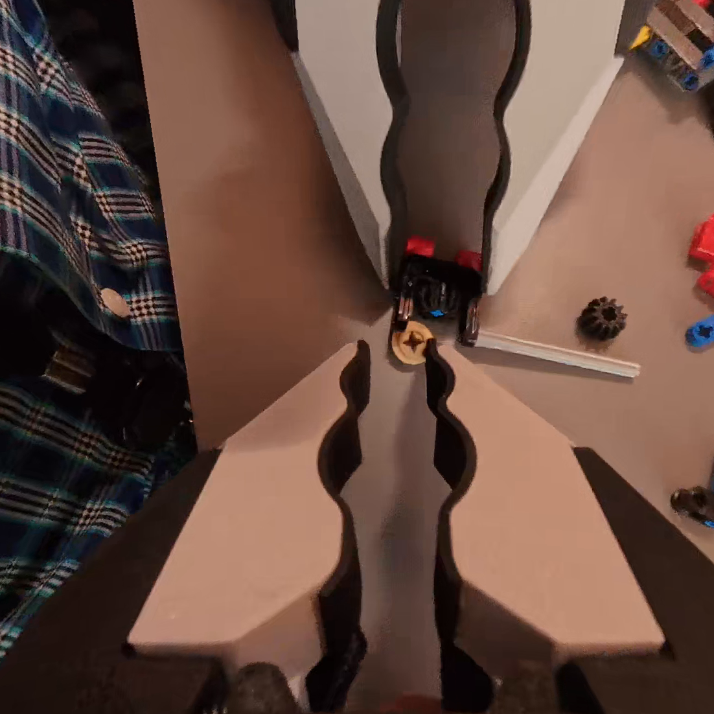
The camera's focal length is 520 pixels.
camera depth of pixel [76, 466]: 0.162 m.
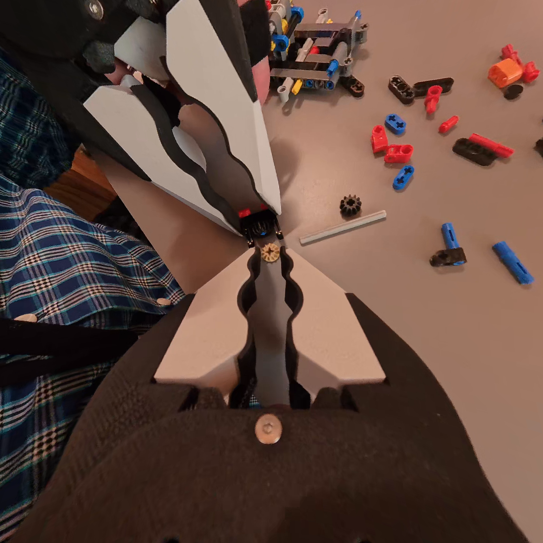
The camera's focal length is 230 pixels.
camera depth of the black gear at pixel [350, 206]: 0.144 m.
